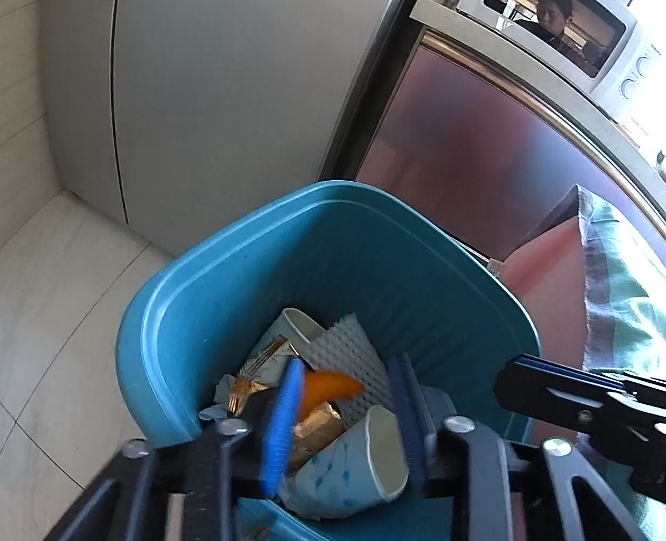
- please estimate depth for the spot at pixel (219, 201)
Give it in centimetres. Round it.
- 65 centimetres
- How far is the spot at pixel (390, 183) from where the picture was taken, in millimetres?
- 596 millimetres
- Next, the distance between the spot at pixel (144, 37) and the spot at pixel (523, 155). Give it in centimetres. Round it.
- 71 centimetres
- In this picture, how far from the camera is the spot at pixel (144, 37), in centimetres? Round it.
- 42 centimetres
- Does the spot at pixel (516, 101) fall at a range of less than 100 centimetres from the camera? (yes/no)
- yes
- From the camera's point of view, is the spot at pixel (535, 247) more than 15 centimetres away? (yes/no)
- yes
